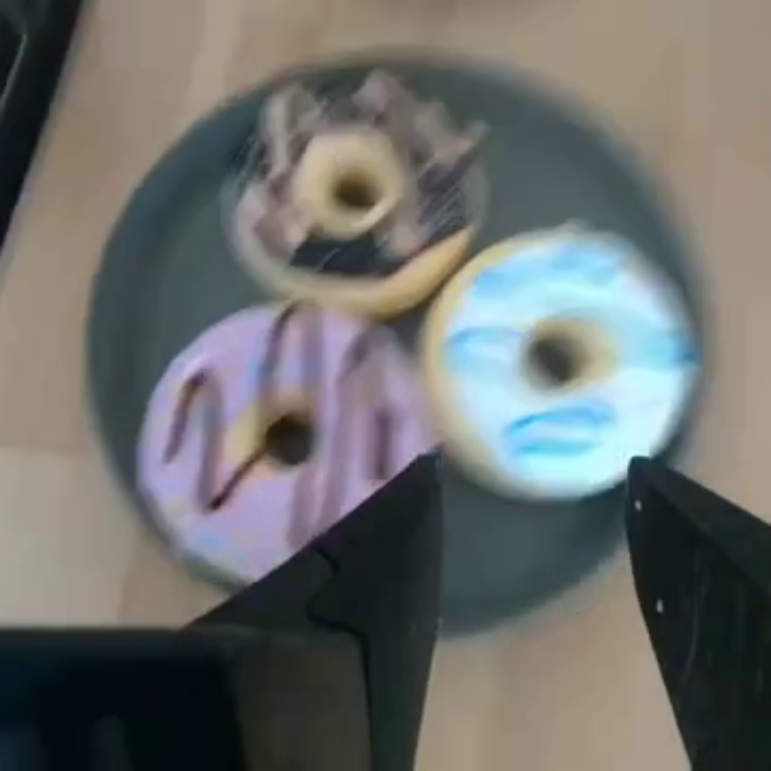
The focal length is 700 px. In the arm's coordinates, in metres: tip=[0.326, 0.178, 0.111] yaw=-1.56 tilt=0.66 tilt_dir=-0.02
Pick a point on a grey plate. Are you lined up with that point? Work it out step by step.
Grey plate: pixel (523, 547)
Where the gripper would land if it went straight down: (500, 554)
Gap right in the image ≈ 0.007 m
Gap up in the image ≈ 0.002 m
Image right, in the arm's axes = (cos(yaw), sin(yaw)) = (cos(-1.56), sin(-1.56)) = (0.011, -1.000)
Image up, in the arm's axes = (-sin(yaw), cos(yaw)) = (1.000, 0.011)
Move = gap right × image right + gap up × image up = 0.007 × (0.011, -1.000) + 0.002 × (1.000, 0.011) = (0.002, -0.007) m
Goal = tip + move = (0.326, 0.178) + (0.002, -0.007) = (0.328, 0.171) m
Distance to move = √(0.002² + (-0.007)²) = 0.007 m
Lined up (within 0.02 m)? 0.007 < 0.02, so yes
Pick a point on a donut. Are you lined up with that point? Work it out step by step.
Donut: pixel (285, 427)
Where the gripper would land if it went straight down: (500, 554)
Gap right in the image ≈ -0.064 m
Gap up in the image ≈ 0.034 m
Image right, in the arm's axes = (cos(yaw), sin(yaw)) = (cos(-1.56), sin(-1.56)) = (0.011, -1.000)
Image up, in the arm's axes = (-sin(yaw), cos(yaw)) = (1.000, 0.011)
Move = gap right × image right + gap up × image up = -0.064 × (0.011, -1.000) + 0.034 × (1.000, 0.011) = (0.033, 0.064) m
Goal = tip + move = (0.326, 0.178) + (0.033, 0.064) = (0.359, 0.242) m
Distance to move = √(0.033² + 0.064²) = 0.072 m
Lined up (within 0.02 m)? 0.072 ≥ 0.02, so no
